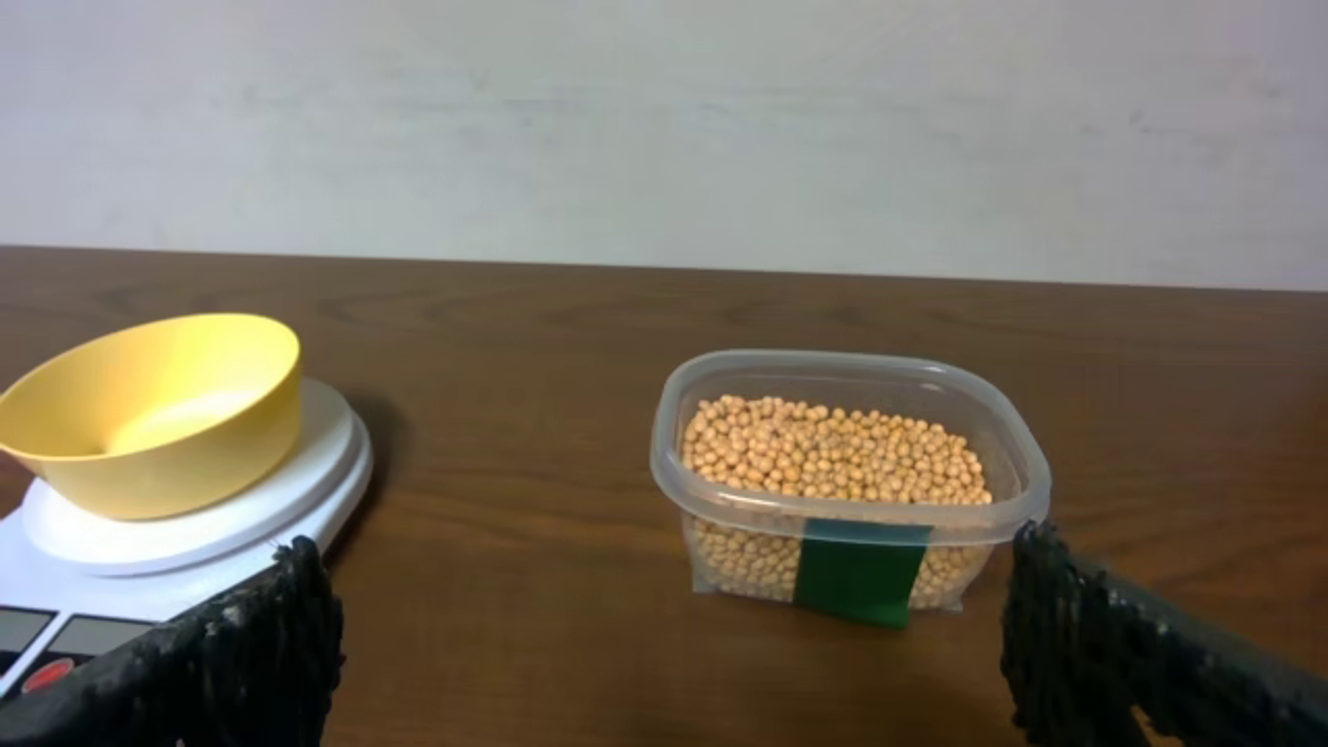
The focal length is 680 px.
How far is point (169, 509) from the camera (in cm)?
27.9
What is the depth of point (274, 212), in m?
0.63
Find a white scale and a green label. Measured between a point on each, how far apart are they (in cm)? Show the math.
White scale: at (104, 577), depth: about 28.1 cm
Green label: at (855, 571), depth: about 26.9 cm
Difference across the image: about 31.3 cm
Depth difference = 28.1 - 26.9 = 1.2 cm
Distance = sqrt(difference across the image^2 + depth difference^2) = sqrt(31.3^2 + 1.2^2) = 31.3 cm
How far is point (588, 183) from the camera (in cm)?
57.9
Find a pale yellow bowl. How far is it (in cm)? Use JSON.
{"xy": [150, 422], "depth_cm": 33.5}
